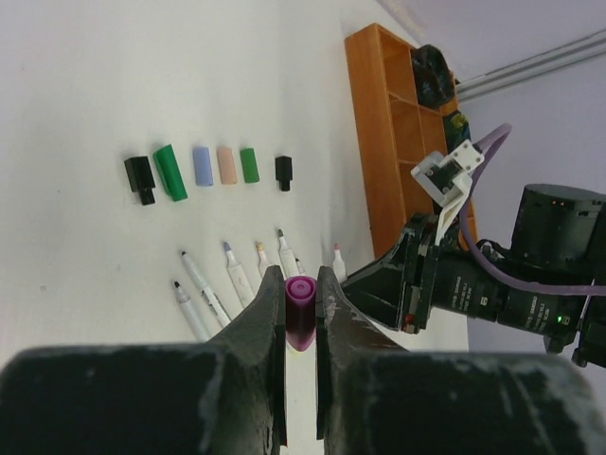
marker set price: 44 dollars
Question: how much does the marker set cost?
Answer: the marker set costs 44 dollars.

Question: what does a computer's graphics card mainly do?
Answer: renders images for the screen

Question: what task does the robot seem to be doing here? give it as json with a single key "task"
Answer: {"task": "handling or sorting small colored items and markers on a table"}

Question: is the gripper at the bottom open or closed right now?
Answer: it's closed, with its fingers together around something.

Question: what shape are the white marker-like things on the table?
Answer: they're long and thin, like sticks with narrow tips.

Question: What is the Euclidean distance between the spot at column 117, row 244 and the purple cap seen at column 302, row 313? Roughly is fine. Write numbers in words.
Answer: seventeen centimetres

